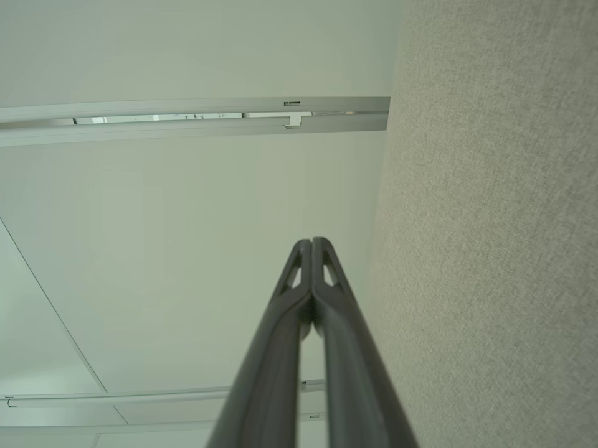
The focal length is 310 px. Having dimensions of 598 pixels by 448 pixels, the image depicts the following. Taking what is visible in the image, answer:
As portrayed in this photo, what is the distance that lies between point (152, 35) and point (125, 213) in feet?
1.098

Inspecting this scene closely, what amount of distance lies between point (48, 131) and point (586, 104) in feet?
2.350

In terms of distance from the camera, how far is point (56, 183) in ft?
1.928

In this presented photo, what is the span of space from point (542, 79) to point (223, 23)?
484 mm

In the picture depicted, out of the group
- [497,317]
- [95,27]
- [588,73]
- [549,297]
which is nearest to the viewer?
[588,73]

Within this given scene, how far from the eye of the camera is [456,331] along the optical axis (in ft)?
0.833

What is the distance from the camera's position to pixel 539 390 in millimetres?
172

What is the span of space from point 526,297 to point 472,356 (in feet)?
0.265

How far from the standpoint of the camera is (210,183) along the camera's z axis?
60.3 cm

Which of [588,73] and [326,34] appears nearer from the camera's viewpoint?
[588,73]

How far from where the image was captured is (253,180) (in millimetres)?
604

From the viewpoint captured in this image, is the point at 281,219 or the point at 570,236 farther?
the point at 281,219

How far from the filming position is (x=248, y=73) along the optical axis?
0.519 meters

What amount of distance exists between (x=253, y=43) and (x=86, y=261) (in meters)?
0.580

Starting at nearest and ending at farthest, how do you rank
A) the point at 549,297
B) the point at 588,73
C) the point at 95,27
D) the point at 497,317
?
the point at 588,73
the point at 549,297
the point at 497,317
the point at 95,27

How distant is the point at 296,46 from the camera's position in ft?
1.666

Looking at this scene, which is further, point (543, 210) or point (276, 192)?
point (276, 192)

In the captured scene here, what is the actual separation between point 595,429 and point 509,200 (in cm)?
12.5

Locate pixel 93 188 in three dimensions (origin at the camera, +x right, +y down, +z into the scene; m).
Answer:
(-0.401, -0.070, 0.593)

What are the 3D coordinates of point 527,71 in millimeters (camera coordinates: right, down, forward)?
(129, -87, 168)

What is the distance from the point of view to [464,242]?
9.34 inches

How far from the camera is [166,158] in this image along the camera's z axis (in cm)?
57.6

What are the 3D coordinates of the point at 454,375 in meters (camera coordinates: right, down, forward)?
(0.134, 0.131, 0.261)
